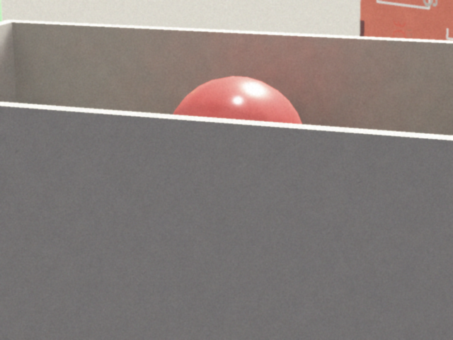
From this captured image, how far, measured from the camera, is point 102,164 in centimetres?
42.7

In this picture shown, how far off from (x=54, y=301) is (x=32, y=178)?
50 millimetres

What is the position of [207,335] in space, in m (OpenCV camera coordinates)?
(-0.007, 0.062, 0.430)

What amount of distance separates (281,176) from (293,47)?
202 millimetres

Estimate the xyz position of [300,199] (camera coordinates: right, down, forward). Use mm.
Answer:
(26, 10, 402)

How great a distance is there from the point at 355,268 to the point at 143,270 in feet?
0.270

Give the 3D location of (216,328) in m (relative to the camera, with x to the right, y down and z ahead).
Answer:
(-0.004, 0.059, 0.428)

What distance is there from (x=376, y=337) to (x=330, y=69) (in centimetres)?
21.5

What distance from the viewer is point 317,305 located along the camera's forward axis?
0.411 m

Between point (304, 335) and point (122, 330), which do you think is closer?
point (304, 335)

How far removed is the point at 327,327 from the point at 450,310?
4.5cm

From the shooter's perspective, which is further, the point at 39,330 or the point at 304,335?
the point at 39,330

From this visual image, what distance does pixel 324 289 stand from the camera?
0.408 m

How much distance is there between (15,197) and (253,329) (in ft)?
0.346

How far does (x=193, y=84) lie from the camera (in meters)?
0.619

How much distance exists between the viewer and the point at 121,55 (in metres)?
0.630

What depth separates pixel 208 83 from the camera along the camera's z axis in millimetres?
538

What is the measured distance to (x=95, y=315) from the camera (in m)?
0.445

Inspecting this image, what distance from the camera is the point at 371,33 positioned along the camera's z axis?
0.802 meters

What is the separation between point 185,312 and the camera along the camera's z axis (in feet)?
1.413

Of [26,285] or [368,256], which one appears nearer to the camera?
[368,256]
